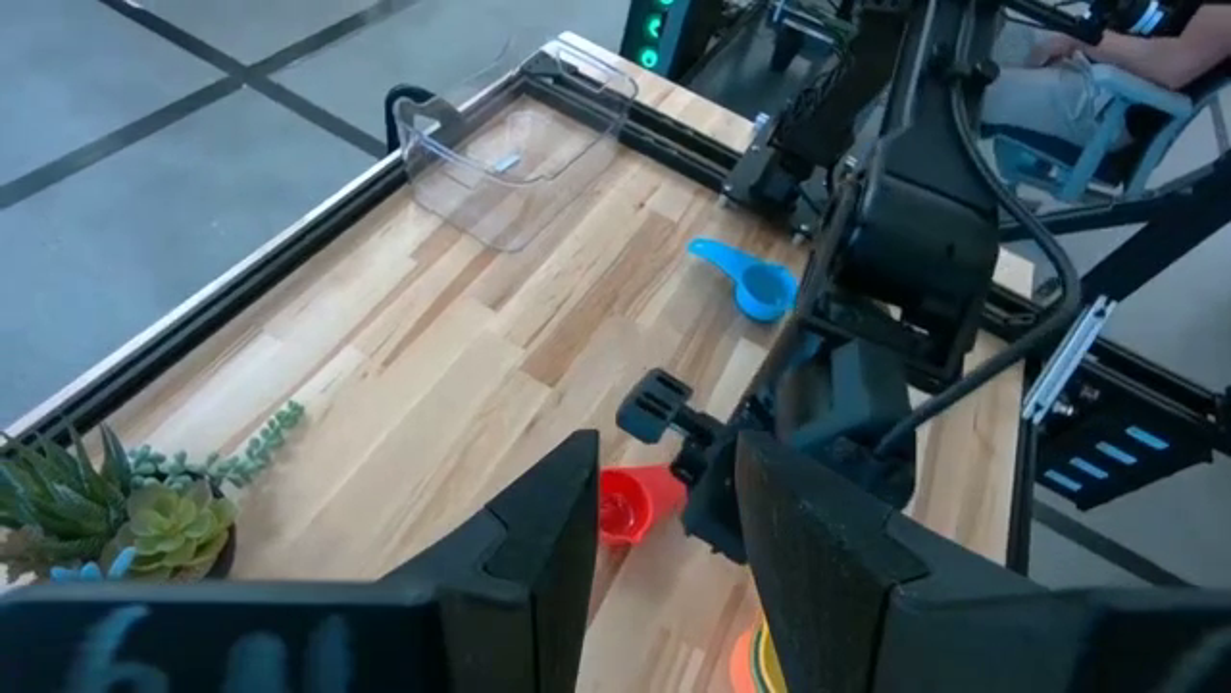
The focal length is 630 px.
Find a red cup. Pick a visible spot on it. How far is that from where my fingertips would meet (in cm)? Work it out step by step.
Where the fingertips would meet: pixel (677, 460), depth: about 11.0 cm
Red cup: pixel (639, 489), depth: about 51.9 cm
Forward = object depth - fingertip depth = 51.9 - 11.0 = 40.9 cm
Right of the fingertips: about 0.6 cm
Down from the fingertips: about 9.6 cm
Distance = sqrt(forward^2 + right^2 + down^2) = sqrt(40.9^2 + 0.6^2 + 9.6^2) = 42.0 cm
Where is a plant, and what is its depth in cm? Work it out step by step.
Location: (177, 530)
Edges: (127, 508), (218, 553)
Size in the image = sqrt((218 - 127)^2 + (553 - 508)^2) = 102 px
True size: about 6.0 cm
Distance = focal length * true size / size in the image = 630 * 6.0 / 102 = 37.1 cm
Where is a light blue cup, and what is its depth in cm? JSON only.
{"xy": [766, 287], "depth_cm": 69.0}
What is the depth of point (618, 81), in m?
0.861
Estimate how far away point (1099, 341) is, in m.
0.768
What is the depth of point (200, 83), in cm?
193.3
